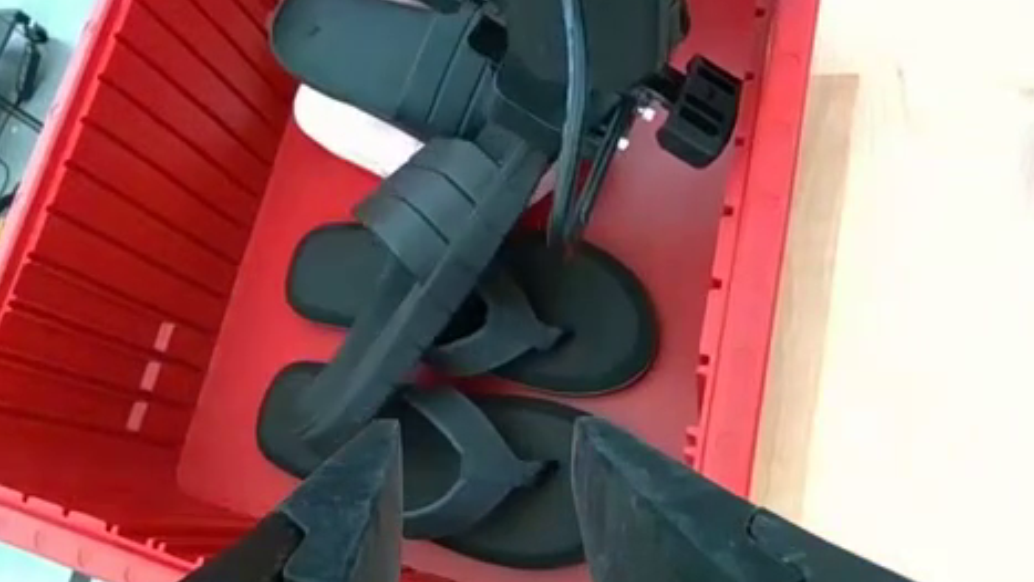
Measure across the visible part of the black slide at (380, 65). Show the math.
True size ≈ 7.9 cm
Edges: (372, 112), (393, 3)
Apparent size = √((393 - 372)² + (112 - 3)²) = 111 px
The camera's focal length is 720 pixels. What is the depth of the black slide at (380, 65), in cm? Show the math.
Depth = focal length · true size / apparent size = 720 · 7.9 / 111 = 51.2 cm
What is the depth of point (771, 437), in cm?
43.6
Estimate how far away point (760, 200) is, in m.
0.285
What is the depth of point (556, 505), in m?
0.449
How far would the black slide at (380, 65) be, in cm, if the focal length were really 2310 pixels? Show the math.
Depth = focal length · true size / apparent size = 2310 · 7.9 / 111 = 164.4 cm
